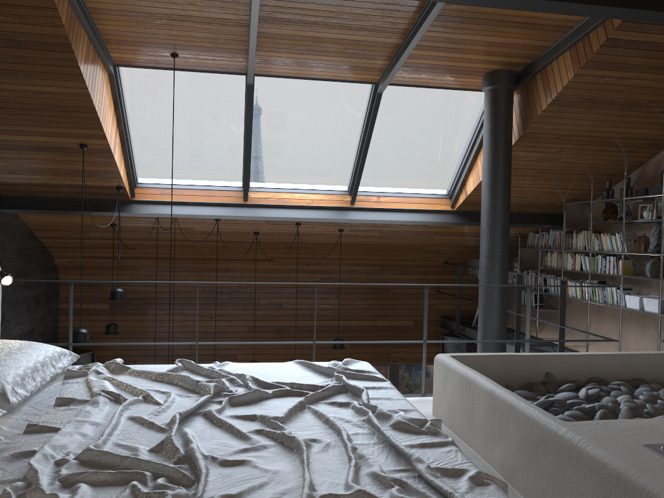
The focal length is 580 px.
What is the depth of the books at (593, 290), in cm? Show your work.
Opposite edges: (593, 280), (593, 301)
Physical size ≈ 24.4 cm
Size in pixels = 301 − 280 = 21 px
Distance = focal length × physical size ÷ size in pixels = 580 × 24.4 ÷ 21 = 673.9 cm
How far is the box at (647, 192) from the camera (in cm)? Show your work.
Opposite edges: (635, 193), (662, 190)
Physical size ≈ 28.4 cm
Size in pixels = √((662 − 635)² + (193 − 190)²) = 27 px
Distance = focal length × physical size ÷ size in pixels = 580 × 28.4 ÷ 27 = 610.1 cm
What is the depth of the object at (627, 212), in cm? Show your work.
Opposite edges: (621, 201), (621, 220)
Physical size ≈ 20.3 cm
Size in pixels = 220 − 201 = 19 px
Distance = focal length × physical size ÷ size in pixels = 580 × 20.3 ÷ 19 = 619.7 cm
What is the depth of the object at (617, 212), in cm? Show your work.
Opposite edges: (602, 211), (631, 211)
Physical size ≈ 32.3 cm
Size in pixels = 631 − 602 = 29 px
Distance = focal length × physical size ÷ size in pixels = 580 × 32.3 ÷ 29 = 646.0 cm
